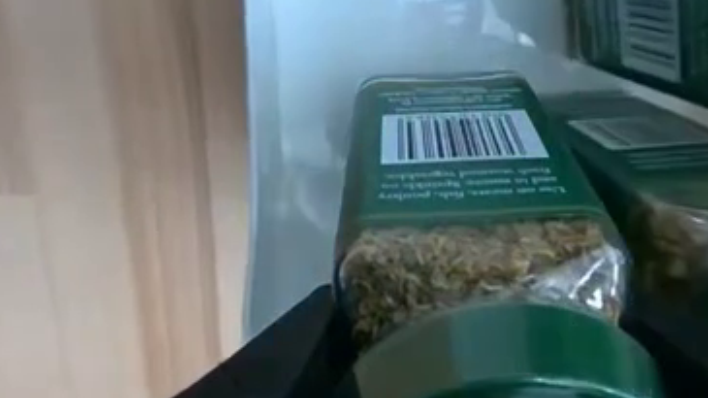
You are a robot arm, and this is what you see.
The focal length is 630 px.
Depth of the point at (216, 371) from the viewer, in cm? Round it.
The depth is 7 cm.
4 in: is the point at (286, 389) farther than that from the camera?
no
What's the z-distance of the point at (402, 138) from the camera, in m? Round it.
0.11 m from the camera.
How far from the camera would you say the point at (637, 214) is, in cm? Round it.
About 11 cm from the camera.
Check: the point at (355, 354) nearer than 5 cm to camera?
no
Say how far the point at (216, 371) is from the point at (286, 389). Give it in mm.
Roughly 10 mm.
